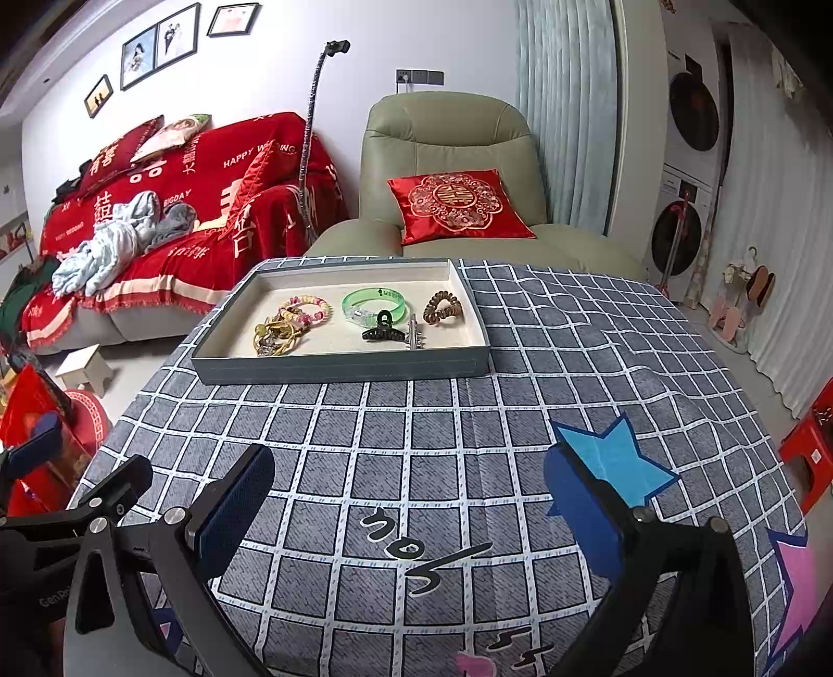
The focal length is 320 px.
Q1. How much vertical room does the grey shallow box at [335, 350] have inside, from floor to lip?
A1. 2.9 cm

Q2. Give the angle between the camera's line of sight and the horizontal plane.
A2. 35 degrees

